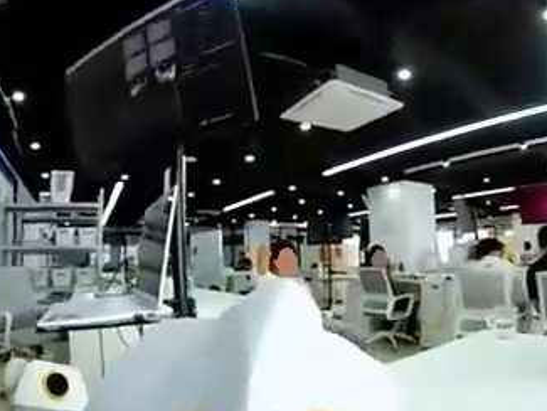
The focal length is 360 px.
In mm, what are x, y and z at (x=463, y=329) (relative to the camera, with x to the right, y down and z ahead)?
(1398, 842, 2197)

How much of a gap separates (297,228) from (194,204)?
59.41 inches

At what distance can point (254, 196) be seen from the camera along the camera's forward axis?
5120mm

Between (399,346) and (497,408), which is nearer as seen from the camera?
(497,408)

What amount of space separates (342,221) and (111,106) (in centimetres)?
451.7

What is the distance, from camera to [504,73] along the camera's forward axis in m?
2.874

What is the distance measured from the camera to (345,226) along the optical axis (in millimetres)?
5081

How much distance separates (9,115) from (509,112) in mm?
5852

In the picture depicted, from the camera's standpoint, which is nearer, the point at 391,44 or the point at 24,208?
the point at 391,44

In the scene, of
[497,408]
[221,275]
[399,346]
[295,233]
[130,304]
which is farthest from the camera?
[295,233]

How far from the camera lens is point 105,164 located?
867 millimetres

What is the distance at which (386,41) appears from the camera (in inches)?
109.33

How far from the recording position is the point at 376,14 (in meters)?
2.471

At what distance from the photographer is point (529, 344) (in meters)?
0.691

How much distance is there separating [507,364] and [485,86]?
3532 mm

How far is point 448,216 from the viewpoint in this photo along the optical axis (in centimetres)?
547.6

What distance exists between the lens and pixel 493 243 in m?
2.344

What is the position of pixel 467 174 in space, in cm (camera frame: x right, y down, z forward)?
(330.0, -63.2, 543.7)

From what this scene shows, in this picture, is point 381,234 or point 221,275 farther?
point 381,234

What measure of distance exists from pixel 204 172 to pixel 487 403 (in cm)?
491.4

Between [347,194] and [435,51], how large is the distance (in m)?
2.837

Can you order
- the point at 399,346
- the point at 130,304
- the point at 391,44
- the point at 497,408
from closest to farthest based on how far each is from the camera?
the point at 497,408 < the point at 130,304 < the point at 391,44 < the point at 399,346

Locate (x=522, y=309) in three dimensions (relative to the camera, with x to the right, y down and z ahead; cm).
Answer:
(175.7, 64.1, 195.7)
